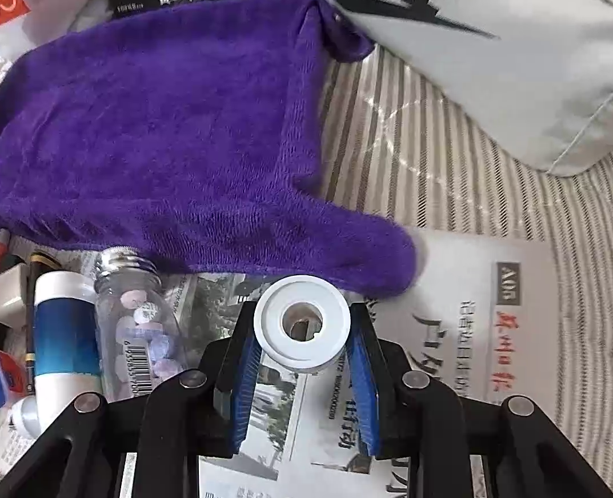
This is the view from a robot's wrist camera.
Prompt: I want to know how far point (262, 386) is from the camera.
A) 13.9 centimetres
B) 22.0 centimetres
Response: A

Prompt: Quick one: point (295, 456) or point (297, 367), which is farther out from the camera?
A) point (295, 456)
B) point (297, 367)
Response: A

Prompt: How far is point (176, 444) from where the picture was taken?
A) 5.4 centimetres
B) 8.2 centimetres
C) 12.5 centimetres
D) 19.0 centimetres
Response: A

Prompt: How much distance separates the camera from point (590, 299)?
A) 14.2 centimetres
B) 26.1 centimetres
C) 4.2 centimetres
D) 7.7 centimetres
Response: A

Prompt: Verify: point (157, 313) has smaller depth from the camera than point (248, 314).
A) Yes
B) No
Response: B

